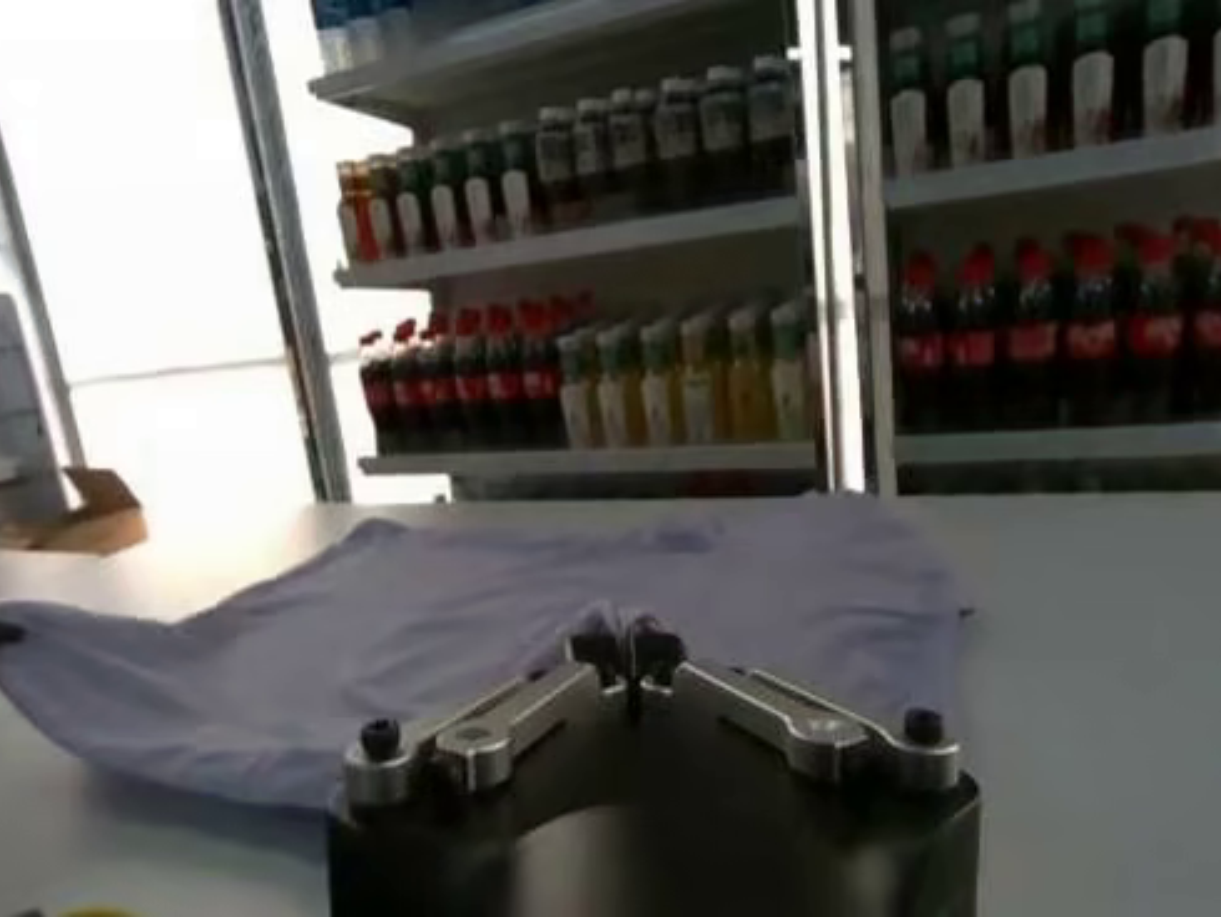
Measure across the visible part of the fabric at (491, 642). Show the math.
Real span ~ 57.1 cm
Edge pixels: (23, 711), (948, 575)
Apparent span = sqrt((948 - 23)**2 + (711 - 575)**2) = 935 px
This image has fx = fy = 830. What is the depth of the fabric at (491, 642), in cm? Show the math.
Distance from the camera = focal length * real span / apparent span = 830 * 57.1 / 935 = 50.7 cm
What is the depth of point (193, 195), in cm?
246.2
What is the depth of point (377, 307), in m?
2.236
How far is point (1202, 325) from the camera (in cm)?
102.0
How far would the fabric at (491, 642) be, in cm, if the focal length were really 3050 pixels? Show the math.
Distance from the camera = focal length * real span / apparent span = 3050 * 57.1 / 935 = 186.3 cm
